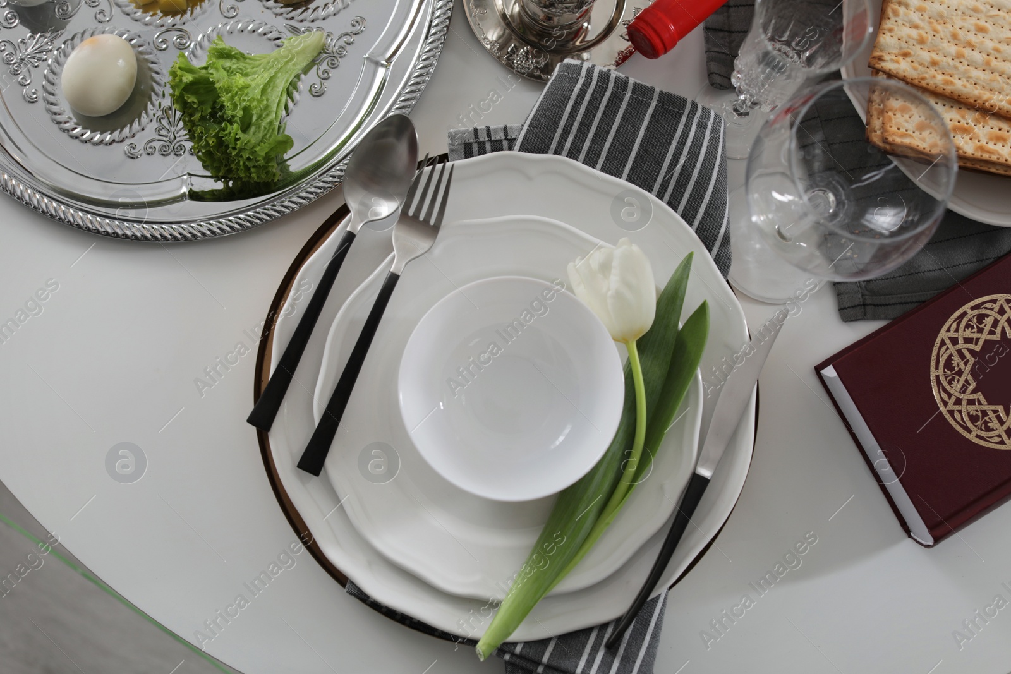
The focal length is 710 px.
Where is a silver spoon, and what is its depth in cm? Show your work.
Position in the image: (367, 205)
Edges: (258, 426), (407, 117)
Size in the image = √((407 - 258)² + (426 - 117)²) = 343 px
Real size ≈ 20.0 cm
Distance = focal length · real size / size in the image = 710 · 20.0 / 343 = 41.4 cm
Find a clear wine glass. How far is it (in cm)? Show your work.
Position in the image: (839, 191)
Edges: (732, 282), (934, 108)
Size in the image = √((934 - 732)² + (282 - 108)²) = 267 px
Real size ≈ 15.9 cm
Distance = focal length · real size / size in the image = 710 · 15.9 / 267 = 42.3 cm
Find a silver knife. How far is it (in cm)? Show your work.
Position in the image: (709, 458)
Edges: (615, 646), (781, 309)
Size in the image = √((781 - 615)² + (646 - 309)²) = 376 px
Real size ≈ 20.7 cm
Distance = focal length · real size / size in the image = 710 · 20.7 / 376 = 39.1 cm
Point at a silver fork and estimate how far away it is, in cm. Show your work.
Position in the image: (404, 251)
Edges: (308, 472), (447, 163)
Size in the image = √((447 - 308)² + (472 - 163)²) = 339 px
Real size ≈ 18.8 cm
Distance = focal length · real size / size in the image = 710 · 18.8 / 339 = 39.4 cm
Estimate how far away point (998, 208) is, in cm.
43.5
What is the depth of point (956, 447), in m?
0.450
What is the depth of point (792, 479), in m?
0.465
